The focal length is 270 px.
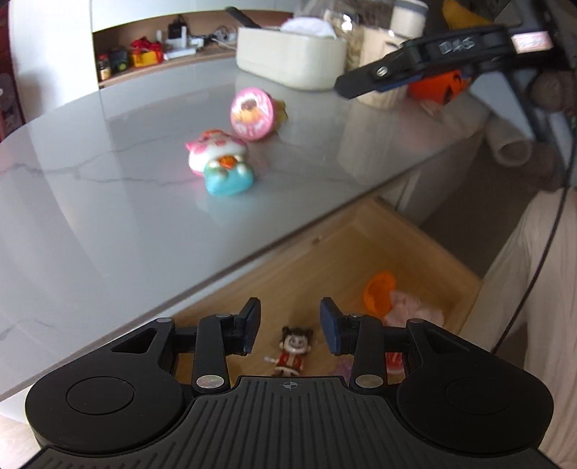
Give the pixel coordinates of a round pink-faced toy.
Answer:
(252,113)

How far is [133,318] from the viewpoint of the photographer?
0.124 m

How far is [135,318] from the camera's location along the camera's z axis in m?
0.124

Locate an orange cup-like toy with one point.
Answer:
(379,294)

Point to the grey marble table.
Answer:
(108, 201)

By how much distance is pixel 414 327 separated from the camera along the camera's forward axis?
0.280 ft

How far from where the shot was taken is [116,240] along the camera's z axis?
0.516ft

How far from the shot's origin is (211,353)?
0.074 metres

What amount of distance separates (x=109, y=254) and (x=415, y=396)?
0.592 feet

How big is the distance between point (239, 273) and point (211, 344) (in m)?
0.078

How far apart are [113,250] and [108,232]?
0.064ft

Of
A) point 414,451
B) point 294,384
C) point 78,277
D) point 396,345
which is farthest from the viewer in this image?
point 78,277

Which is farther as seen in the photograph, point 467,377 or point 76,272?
point 76,272

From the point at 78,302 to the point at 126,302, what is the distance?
37 mm

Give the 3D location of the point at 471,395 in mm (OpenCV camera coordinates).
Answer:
(45, 38, 47)

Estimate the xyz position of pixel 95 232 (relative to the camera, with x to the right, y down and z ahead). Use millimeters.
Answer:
(-142, -6, 159)

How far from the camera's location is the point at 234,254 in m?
0.160

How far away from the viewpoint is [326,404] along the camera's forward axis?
0.053 m

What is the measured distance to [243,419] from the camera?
0.048 meters

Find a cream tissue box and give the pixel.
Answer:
[288,58]

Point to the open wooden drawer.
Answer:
(426, 248)

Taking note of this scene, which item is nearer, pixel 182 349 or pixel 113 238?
pixel 182 349
